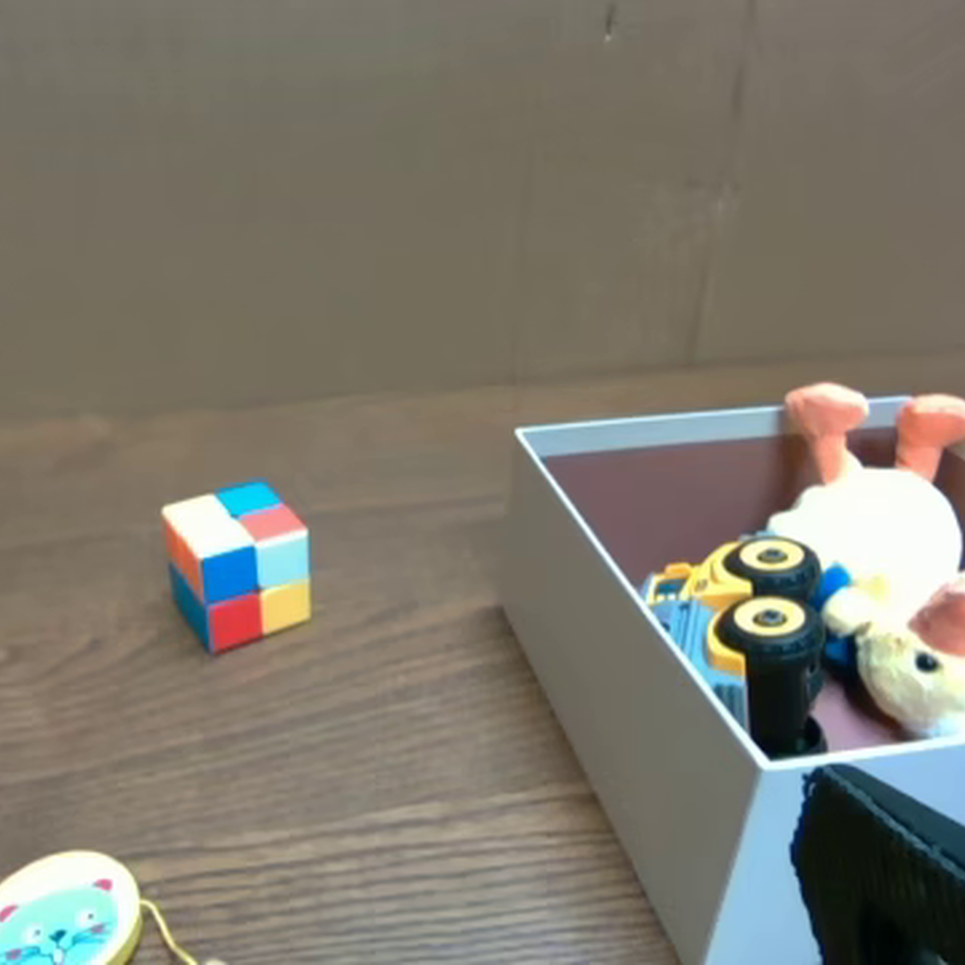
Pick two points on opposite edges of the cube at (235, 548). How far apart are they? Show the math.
Physical size: about 6.7 cm
Edges: (219, 492), (262, 636)
Size in the image = sqrt((262 - 219)^2 + (636 - 492)^2) = 150 px
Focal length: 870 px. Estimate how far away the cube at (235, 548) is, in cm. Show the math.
Depth = focal length * physical size / size in the image = 870 * 6.7 / 150 = 38.9 cm
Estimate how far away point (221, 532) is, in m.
0.372
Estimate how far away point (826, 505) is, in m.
0.362
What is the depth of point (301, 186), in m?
0.552
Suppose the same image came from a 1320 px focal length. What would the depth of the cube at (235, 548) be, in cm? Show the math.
Depth = focal length * physical size / size in the image = 1320 * 6.7 / 150 = 59.0 cm
